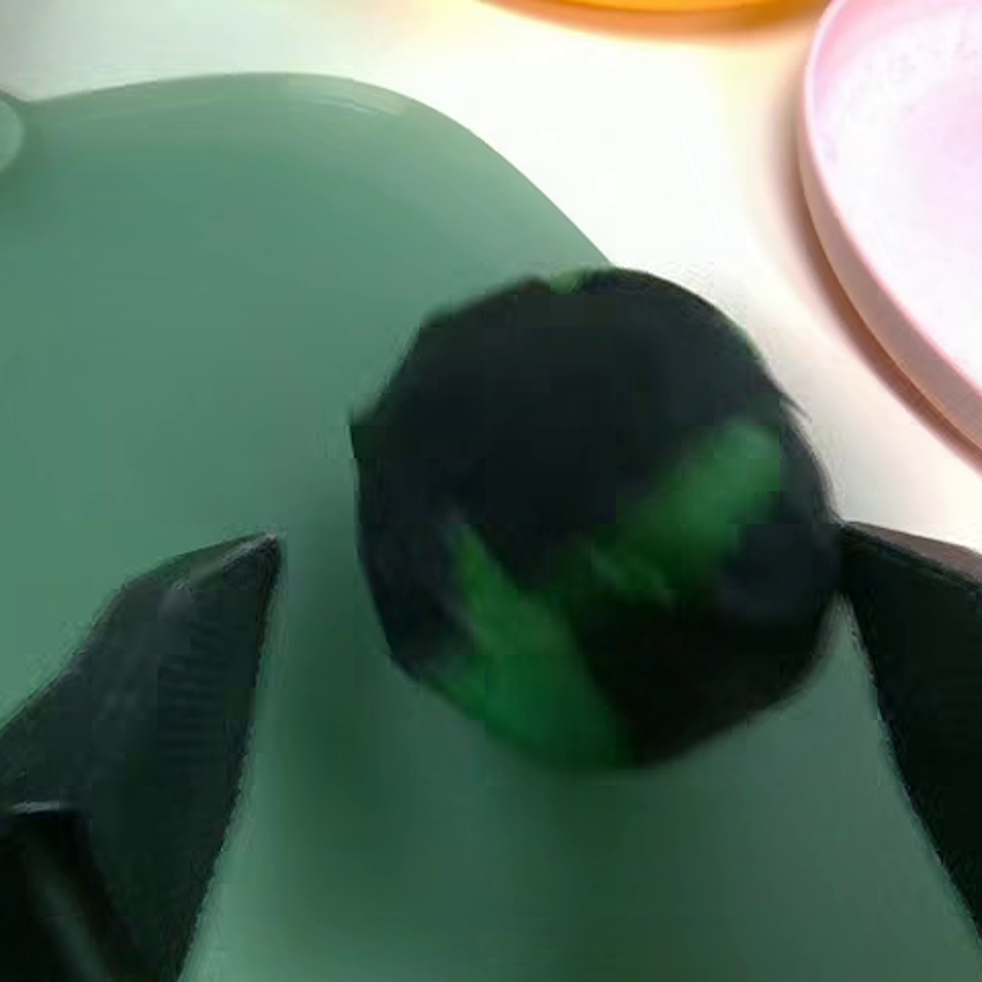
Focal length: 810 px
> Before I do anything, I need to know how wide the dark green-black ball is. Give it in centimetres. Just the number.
5.0
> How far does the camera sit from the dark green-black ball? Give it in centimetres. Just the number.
8.0
